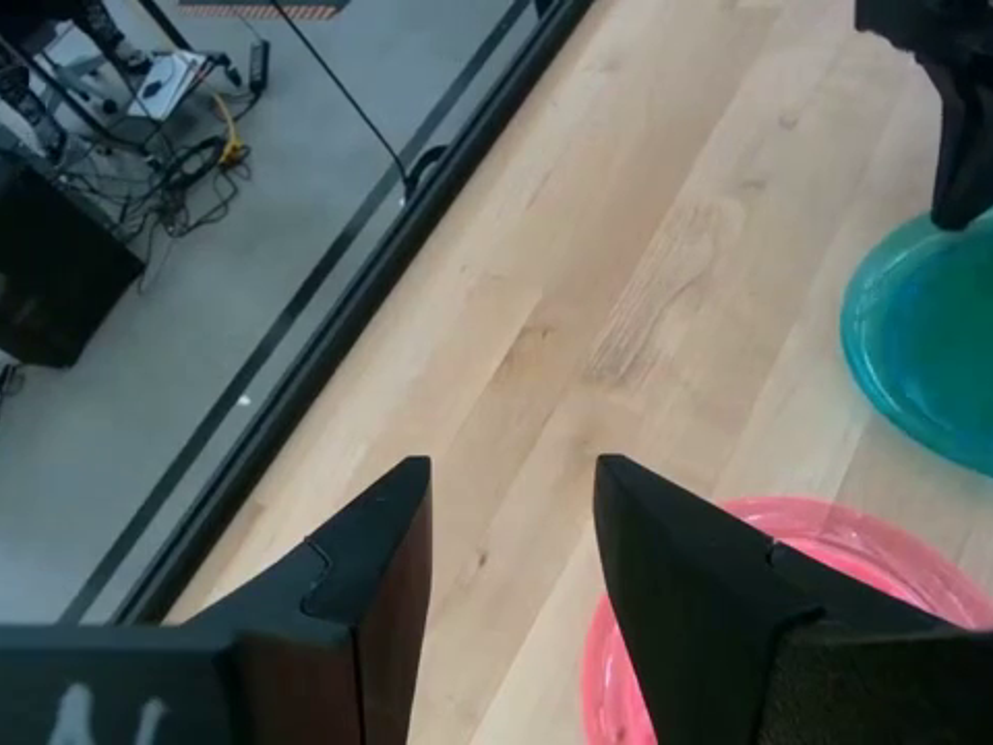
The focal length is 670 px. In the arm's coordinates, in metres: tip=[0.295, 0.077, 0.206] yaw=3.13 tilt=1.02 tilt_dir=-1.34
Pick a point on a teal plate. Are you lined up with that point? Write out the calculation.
Teal plate: pixel (973, 303)
Going straight down, the gripper lands at: (668, 714)
Offset right in the picture ≈ 0.169 m
Offset up in the picture ≈ 0.159 m
Picture right, in the arm's axes = (cos(yaw), sin(yaw)) = (cos(3.13), sin(3.13)) = (-1.000, 0.012)
Picture up, in the arm's axes = (-sin(yaw), cos(yaw)) = (-0.012, -1.000)
Move = offset right × picture right + offset up × picture up = 0.169 × (-1.000, 0.012) + 0.159 × (-0.012, -1.000) = (-0.171, -0.157) m
New position = tip + move = (0.295, 0.077) + (-0.171, -0.157) = (0.124, -0.080) m
Length of the move = √((-0.171)² + (-0.157)²) = 0.232 m
Lined up (within 0.02 m)? 0.232 ≥ 0.02, so no
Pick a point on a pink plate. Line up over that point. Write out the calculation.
Pink plate: pixel (840, 537)
Going straight down, the gripper lands at: (668, 714)
Offset right in the picture ≈ 0.083 m
Offset up in the picture ≈ 0.061 m
Picture right, in the arm's axes = (cos(yaw), sin(yaw)) = (cos(3.13), sin(3.13)) = (-1.000, 0.012)
Picture up, in the arm's axes = (-sin(yaw), cos(yaw)) = (-0.012, -1.000)
Move = offset right × picture right + offset up × picture up = 0.083 × (-1.000, 0.012) + 0.061 × (-0.012, -1.000) = (-0.084, -0.060) m
New position = tip + move = (0.295, 0.077) + (-0.084, -0.060) = (0.211, 0.017) m
Length of the move = √((-0.084)² + (-0.060)²) = 0.103 m
Lined up already (within 0.02 m)? 0.103 ≥ 0.02, so no
